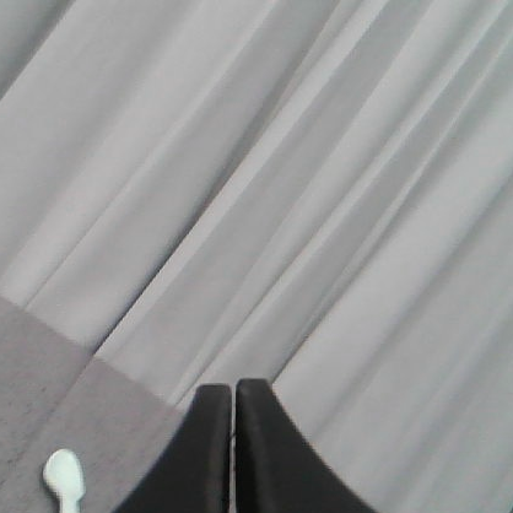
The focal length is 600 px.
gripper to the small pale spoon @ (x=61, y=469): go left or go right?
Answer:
left
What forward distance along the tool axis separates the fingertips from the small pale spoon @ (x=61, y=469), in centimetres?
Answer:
25.5
